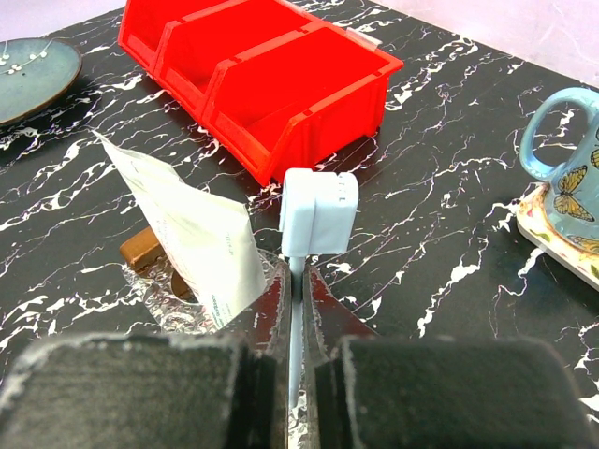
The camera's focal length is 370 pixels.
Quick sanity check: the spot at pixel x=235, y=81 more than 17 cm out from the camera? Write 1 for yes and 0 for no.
1
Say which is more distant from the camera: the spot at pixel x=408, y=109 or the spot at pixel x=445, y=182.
the spot at pixel x=408, y=109
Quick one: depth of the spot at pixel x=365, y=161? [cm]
approximately 39.3 cm
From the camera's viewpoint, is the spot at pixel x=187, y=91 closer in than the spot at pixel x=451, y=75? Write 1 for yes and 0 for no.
1
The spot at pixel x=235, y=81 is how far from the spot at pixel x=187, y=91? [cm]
approximately 6.9 cm
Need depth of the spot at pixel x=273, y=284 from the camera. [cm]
approximately 11.9 cm
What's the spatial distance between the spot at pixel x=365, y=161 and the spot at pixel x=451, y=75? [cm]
approximately 20.5 cm
